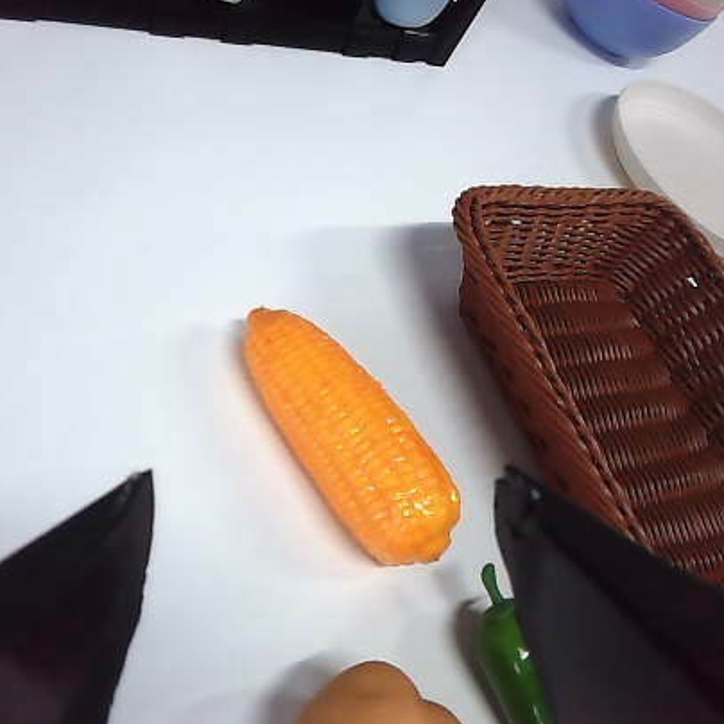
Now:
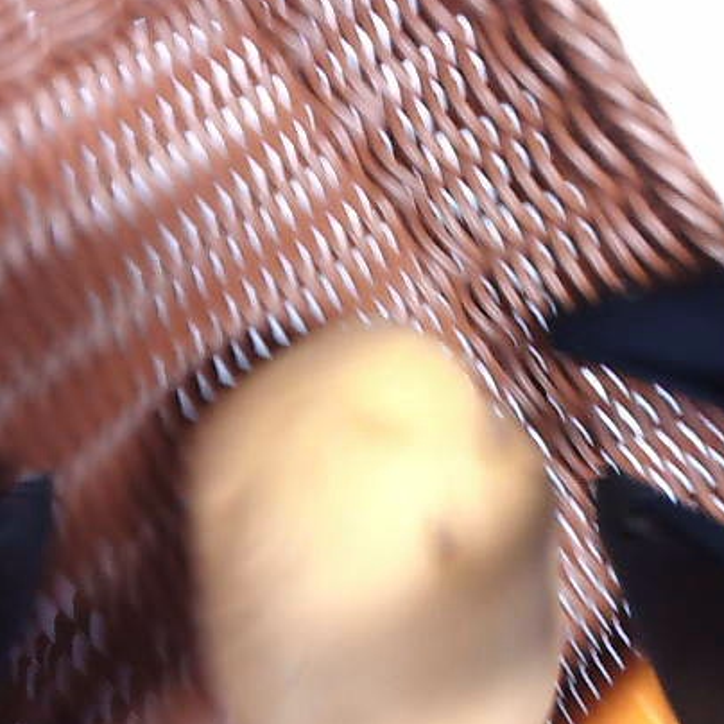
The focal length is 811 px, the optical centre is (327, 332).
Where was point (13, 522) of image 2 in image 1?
on the gripper
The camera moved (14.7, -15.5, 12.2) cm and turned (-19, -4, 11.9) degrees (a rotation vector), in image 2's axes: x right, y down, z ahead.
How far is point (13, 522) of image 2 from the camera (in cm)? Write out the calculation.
Same point in image 1: it moves with the camera, so can't triangulate
Depth ≈ 9.4 cm
